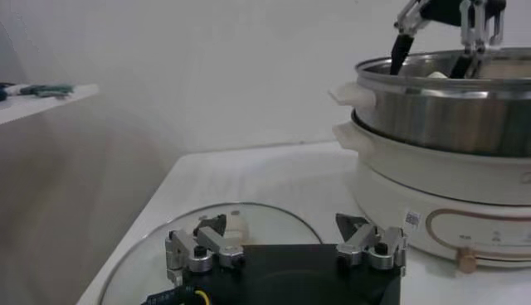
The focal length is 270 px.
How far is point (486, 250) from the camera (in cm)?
29.1
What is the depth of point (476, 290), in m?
0.29
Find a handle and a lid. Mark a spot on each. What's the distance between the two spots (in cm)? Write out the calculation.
Handle: at (351, 94), depth ≈ 34.6 cm
Lid: at (260, 224), depth ≈ 42.0 cm
Offset in the image plane ≈ 21.5 cm
Depth offset = 42.0 − 34.6 = 7.4 cm
Straight-line distance = √(offset in the image plane² + depth offset²) = √(21.5² + 7.4²) = 22.7 cm
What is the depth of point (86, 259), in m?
0.88
